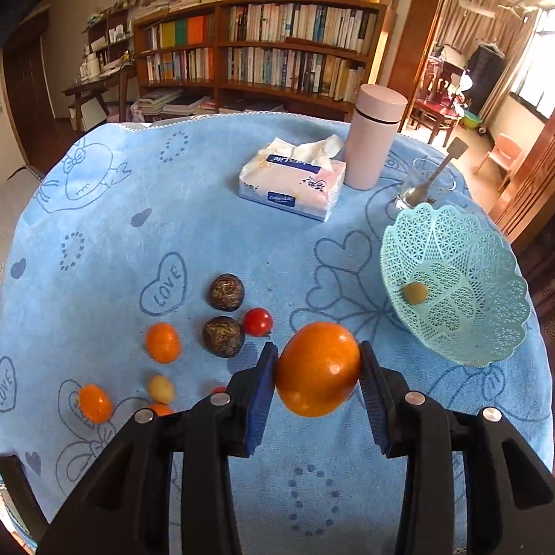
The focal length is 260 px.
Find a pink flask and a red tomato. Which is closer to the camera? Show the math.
Pink flask: at (373, 141), depth ≈ 31.3 cm
Red tomato: at (257, 321), depth ≈ 24.5 cm
Depths: 24.5 < 31.3
Closer to the camera: red tomato
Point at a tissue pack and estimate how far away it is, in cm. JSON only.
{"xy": [292, 179], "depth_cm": 30.8}
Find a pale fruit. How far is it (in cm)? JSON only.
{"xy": [161, 389], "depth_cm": 19.7}
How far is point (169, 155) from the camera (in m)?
0.37
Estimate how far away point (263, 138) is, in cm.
40.2
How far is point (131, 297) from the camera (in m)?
0.25
